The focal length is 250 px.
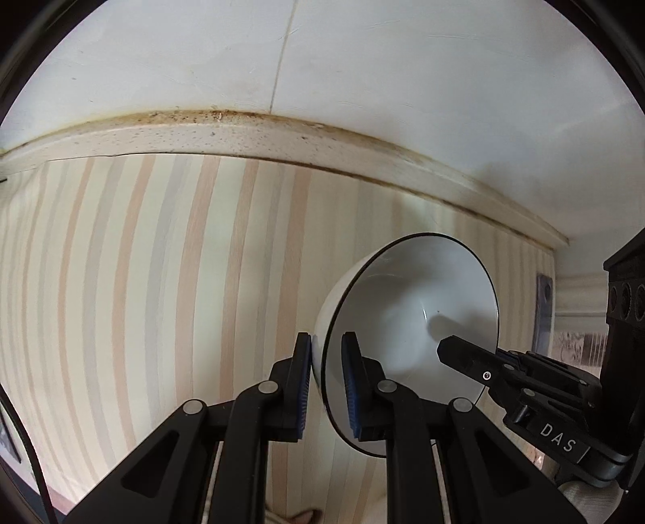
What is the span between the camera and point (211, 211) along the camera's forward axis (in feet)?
0.652

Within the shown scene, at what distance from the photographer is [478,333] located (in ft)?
0.493

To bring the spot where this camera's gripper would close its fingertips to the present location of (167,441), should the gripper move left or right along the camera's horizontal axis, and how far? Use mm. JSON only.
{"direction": "left", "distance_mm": 46}

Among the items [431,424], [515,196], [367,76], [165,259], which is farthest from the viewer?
[515,196]

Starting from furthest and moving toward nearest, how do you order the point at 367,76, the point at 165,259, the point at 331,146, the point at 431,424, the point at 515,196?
the point at 515,196 > the point at 331,146 > the point at 165,259 > the point at 367,76 > the point at 431,424

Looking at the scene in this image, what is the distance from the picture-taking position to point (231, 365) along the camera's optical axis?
0.192 m

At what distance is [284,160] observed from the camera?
0.226 metres

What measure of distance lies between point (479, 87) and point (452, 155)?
3.76 inches

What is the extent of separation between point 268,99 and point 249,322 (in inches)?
7.67

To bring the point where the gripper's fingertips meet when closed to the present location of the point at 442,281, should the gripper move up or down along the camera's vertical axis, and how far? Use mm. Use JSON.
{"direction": "up", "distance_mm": 29}

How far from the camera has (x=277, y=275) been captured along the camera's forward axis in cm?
21.1

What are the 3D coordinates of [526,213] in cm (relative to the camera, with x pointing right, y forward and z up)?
(32.2, 28.7, 9.7)

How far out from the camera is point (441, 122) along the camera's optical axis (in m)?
0.185

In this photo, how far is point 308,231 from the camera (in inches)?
8.78

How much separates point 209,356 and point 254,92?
0.230 m

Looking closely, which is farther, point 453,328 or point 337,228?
point 337,228

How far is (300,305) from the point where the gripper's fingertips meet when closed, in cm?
8.7

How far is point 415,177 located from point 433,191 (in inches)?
1.39

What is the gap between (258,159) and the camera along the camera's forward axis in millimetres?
220

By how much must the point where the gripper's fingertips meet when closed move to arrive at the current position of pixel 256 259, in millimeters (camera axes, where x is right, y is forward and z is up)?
(-59, 77, 47)

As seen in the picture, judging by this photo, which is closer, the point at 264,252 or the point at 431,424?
the point at 431,424

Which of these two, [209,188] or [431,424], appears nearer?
[431,424]

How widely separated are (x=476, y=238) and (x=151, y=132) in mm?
412

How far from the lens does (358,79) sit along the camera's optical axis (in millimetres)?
154

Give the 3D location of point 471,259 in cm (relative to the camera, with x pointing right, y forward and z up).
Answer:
(9.8, 14.4, 1.0)

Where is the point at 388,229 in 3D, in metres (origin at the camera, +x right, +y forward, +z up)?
(0.067, 0.249, 0.046)

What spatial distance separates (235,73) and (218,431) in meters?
0.233
